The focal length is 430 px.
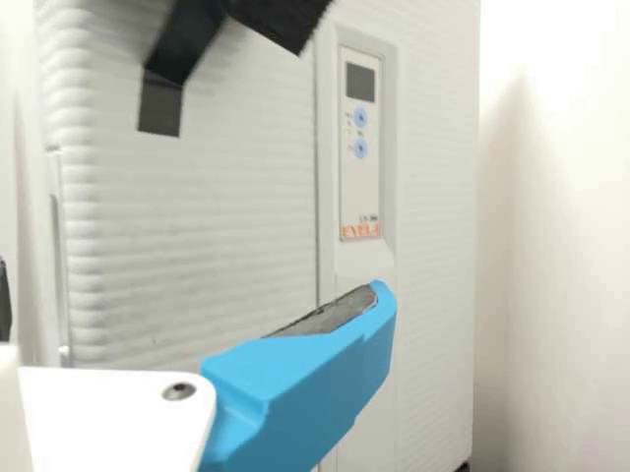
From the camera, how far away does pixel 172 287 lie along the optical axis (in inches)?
4.85

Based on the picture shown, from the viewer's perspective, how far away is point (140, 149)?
117 millimetres

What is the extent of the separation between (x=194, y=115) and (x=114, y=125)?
0.02 metres

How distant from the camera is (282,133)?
0.14m

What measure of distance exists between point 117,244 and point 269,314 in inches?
1.98

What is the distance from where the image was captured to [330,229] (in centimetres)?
15.1

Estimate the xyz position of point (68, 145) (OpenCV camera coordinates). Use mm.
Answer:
(-64, -23, 111)

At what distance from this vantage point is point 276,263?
14.0 cm

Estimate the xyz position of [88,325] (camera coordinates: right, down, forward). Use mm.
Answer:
(-61, 24, 114)

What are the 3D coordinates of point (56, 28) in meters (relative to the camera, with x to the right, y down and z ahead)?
(-0.065, -0.052, 0.108)

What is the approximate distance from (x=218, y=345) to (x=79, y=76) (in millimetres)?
82

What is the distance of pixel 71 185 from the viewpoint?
11.2cm

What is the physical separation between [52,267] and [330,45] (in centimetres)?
11.0

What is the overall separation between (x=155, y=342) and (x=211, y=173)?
0.05m

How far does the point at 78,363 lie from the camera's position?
114mm

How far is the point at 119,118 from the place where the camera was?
114 mm

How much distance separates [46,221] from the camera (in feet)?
0.39
